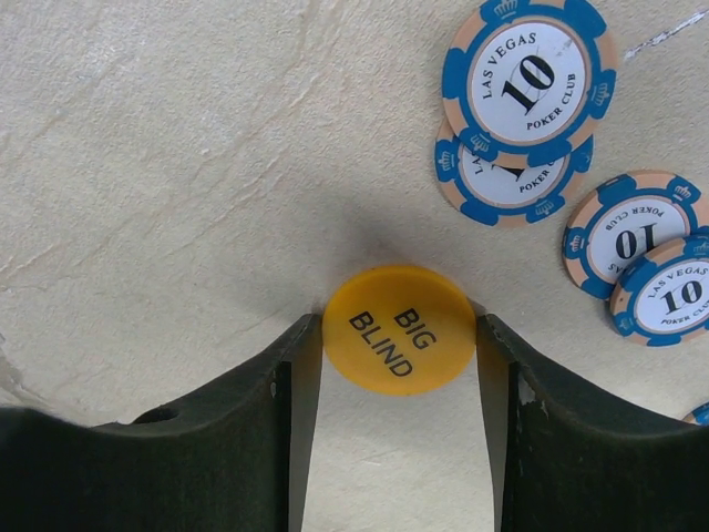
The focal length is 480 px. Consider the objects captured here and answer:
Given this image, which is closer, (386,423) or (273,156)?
(273,156)

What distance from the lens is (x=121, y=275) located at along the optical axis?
153mm

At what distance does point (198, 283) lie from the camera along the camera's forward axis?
0.152 metres

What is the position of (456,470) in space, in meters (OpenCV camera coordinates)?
(0.040, 0.080, 0.182)

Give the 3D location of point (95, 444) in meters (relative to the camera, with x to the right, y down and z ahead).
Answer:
(-0.023, 0.016, 0.044)

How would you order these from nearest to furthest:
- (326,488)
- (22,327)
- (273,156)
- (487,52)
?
(487,52)
(273,156)
(22,327)
(326,488)

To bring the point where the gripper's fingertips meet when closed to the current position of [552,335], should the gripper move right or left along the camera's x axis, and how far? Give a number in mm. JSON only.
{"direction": "right", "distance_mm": 48}

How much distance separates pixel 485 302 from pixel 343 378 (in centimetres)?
5.6

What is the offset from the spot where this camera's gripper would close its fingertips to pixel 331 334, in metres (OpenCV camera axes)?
(-0.021, 0.003, 0.000)

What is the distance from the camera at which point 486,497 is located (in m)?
0.189

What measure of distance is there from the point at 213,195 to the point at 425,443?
0.115 metres

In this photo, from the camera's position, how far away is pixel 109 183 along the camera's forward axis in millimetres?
138

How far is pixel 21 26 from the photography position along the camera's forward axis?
12.1 centimetres

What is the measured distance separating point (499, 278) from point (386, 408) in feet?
0.210

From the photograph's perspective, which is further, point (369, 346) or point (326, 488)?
point (326, 488)

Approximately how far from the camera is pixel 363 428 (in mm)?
176

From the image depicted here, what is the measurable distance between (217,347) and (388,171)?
83mm

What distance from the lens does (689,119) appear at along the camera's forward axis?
11.1cm

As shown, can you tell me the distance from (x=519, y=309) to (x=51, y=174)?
5.42 inches

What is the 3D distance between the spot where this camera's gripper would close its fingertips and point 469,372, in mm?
31

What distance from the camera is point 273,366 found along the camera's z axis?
0.330 ft

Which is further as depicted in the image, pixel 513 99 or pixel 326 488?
pixel 326 488

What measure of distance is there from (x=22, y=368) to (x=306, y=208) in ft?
0.398

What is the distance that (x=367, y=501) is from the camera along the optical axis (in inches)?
7.78

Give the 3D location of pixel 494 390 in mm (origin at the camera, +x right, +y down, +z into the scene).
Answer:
(33, 29, 110)

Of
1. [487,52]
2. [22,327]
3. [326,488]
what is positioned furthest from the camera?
[326,488]

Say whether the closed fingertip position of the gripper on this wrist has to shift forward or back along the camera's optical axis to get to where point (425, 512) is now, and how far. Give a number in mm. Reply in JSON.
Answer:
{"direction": "forward", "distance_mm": 49}
